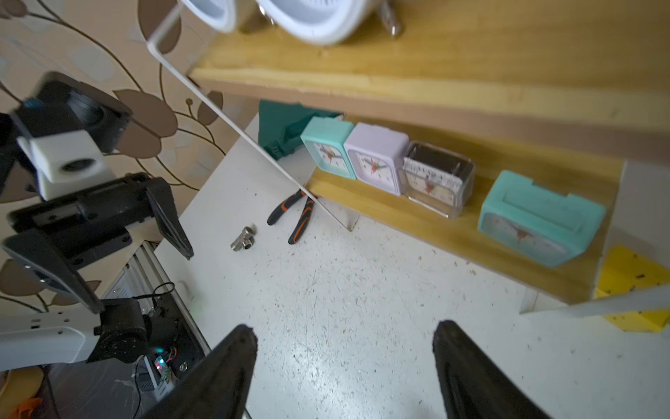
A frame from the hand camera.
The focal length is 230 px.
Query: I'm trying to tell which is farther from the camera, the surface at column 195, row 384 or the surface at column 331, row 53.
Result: the surface at column 331, row 53
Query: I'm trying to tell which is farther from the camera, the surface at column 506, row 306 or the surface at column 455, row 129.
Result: the surface at column 506, row 306
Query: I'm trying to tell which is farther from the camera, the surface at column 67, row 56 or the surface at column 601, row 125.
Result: the surface at column 67, row 56
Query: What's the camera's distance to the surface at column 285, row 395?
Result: 37.8 centimetres
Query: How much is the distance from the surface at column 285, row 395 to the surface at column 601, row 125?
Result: 46.7 centimetres
